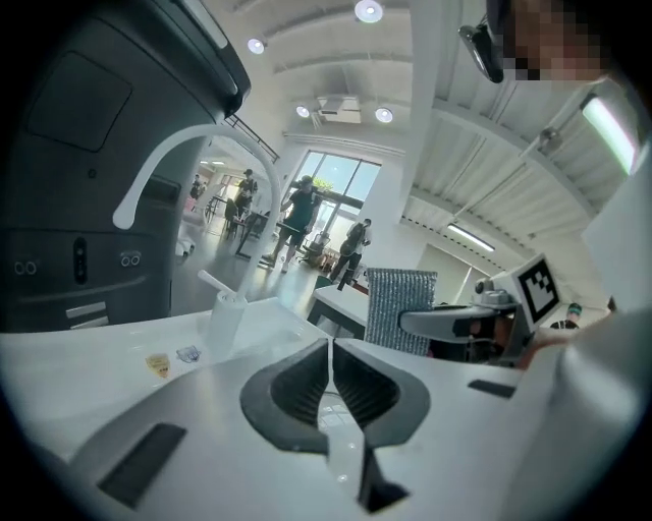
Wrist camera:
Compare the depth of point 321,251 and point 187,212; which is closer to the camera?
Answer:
point 187,212
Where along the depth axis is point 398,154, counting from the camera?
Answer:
3.67 m
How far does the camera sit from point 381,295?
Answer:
0.17 m
